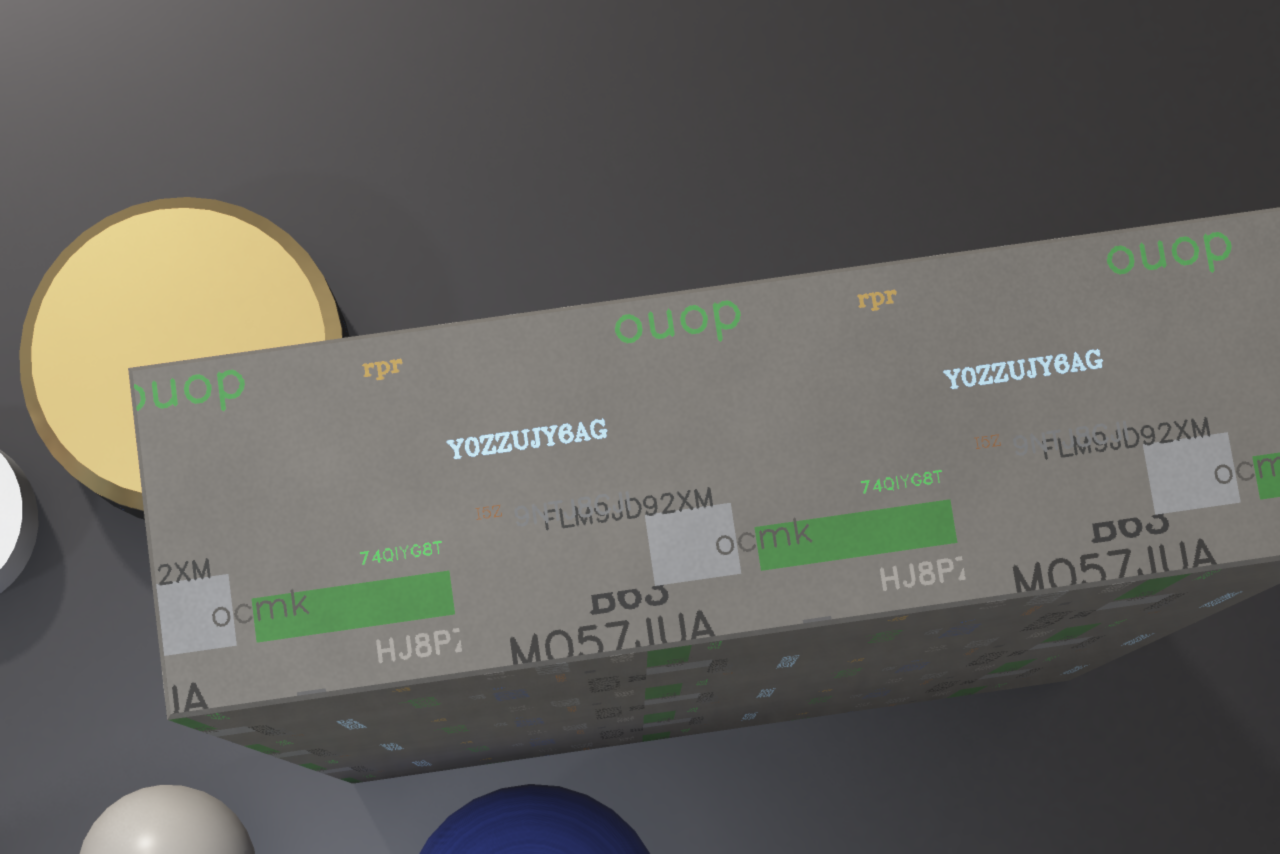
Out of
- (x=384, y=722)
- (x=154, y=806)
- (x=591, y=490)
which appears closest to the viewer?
(x=591, y=490)

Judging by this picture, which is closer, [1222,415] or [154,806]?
[1222,415]

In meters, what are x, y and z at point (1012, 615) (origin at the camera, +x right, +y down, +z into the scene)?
(0.065, 0.033, 0.456)

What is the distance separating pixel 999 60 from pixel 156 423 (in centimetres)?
36.8

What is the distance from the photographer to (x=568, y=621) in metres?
0.421

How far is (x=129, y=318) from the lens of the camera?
0.681 m

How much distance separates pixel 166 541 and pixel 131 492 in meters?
0.257

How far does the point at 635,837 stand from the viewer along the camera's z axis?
0.653 m

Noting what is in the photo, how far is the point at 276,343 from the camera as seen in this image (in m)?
0.680

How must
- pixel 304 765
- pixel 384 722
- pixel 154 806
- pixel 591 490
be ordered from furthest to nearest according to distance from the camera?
1. pixel 154 806
2. pixel 304 765
3. pixel 384 722
4. pixel 591 490

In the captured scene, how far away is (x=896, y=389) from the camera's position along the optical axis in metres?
0.428

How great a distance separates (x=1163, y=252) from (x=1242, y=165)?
12.12 inches

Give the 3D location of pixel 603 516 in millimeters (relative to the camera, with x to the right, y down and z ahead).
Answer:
(-6, 15, 424)

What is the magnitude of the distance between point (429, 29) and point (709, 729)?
8.34 inches

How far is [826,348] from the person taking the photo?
0.429m

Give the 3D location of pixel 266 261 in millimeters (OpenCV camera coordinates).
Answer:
(-98, -43, 684)

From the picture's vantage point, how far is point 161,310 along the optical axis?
682mm

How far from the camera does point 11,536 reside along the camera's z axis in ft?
2.256

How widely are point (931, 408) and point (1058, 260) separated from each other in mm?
33

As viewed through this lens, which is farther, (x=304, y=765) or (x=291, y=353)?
(x=304, y=765)

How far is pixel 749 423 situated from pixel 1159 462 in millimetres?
67

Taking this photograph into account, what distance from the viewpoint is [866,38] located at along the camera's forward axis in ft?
2.400
